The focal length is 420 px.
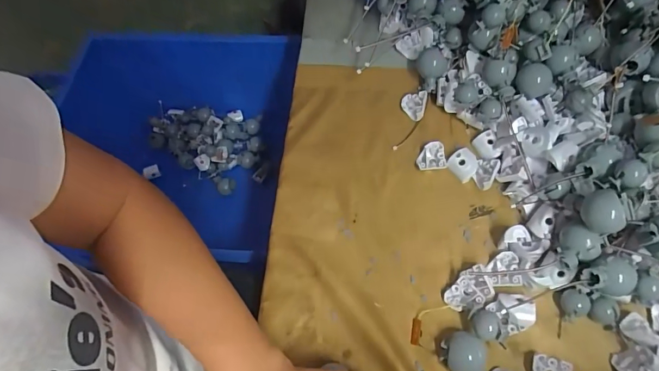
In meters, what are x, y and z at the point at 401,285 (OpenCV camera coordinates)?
(0.071, 0.097, 0.408)

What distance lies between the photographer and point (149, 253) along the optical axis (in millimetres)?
345

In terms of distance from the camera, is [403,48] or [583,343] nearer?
[583,343]

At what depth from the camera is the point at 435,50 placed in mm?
485

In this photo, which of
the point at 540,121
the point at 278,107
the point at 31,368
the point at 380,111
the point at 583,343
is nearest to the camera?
the point at 31,368

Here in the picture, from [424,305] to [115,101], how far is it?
0.922 meters

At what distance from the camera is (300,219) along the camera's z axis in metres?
0.452

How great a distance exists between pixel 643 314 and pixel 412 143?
27.9cm

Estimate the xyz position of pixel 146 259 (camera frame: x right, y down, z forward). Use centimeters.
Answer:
(-14.0, 5.6, 34.3)

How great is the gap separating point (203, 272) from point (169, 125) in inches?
29.15

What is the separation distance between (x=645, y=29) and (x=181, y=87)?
879 millimetres

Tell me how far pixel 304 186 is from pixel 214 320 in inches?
6.88

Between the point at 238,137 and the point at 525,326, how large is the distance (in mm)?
741

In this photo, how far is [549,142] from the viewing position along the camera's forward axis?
0.397 metres

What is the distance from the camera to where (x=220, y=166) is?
36.71 inches

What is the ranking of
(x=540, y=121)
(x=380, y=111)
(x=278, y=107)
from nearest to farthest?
1. (x=540, y=121)
2. (x=380, y=111)
3. (x=278, y=107)

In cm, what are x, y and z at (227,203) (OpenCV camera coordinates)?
(-21.3, 3.7, 91.8)

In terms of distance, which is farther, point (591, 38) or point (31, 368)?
point (591, 38)

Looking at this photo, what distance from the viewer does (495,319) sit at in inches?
14.19

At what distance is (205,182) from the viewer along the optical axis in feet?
3.099

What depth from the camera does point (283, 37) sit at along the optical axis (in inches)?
30.69

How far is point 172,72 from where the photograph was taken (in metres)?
0.945

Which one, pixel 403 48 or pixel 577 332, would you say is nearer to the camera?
pixel 577 332
